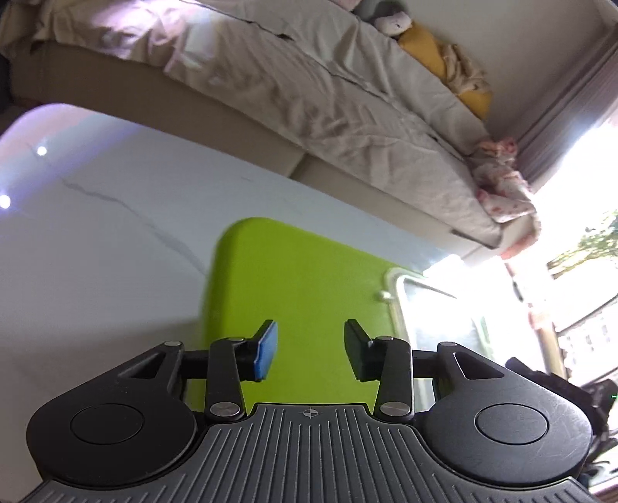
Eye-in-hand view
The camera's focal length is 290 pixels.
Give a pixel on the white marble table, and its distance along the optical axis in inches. (97,240), 11.3 inches
